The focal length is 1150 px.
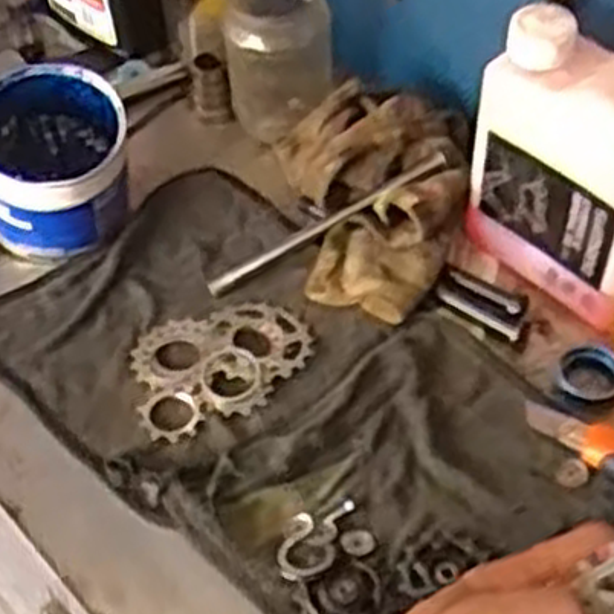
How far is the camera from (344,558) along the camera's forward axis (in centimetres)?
63.2

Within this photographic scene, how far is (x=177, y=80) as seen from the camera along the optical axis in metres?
0.874

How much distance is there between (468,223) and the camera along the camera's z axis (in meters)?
0.755

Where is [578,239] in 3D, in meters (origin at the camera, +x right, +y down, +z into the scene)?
(0.161, -0.041, 0.697)

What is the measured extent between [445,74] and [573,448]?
290mm

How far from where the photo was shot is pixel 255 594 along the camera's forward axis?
61.9 cm

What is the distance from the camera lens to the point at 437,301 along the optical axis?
74.0 centimetres

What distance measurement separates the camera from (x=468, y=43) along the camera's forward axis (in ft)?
2.581

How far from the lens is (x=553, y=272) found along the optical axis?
729mm

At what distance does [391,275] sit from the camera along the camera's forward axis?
73.2cm

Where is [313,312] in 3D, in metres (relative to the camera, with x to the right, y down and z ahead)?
(0.004, 0.003, 0.740)

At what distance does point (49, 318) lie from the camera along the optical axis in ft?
2.402

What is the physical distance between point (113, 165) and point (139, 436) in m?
0.173

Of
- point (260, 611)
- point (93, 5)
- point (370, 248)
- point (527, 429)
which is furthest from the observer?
point (93, 5)

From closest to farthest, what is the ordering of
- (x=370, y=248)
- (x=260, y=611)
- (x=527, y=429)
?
1. (x=260, y=611)
2. (x=527, y=429)
3. (x=370, y=248)

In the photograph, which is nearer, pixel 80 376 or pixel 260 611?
pixel 260 611

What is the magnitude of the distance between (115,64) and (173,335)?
261mm

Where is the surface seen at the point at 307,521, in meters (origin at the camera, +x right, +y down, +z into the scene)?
(0.000, 0.118, 0.647)

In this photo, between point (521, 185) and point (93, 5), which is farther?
point (93, 5)

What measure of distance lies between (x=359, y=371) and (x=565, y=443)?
0.126m

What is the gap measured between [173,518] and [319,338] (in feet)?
0.502

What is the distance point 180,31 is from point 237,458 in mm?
373

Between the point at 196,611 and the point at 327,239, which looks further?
the point at 327,239
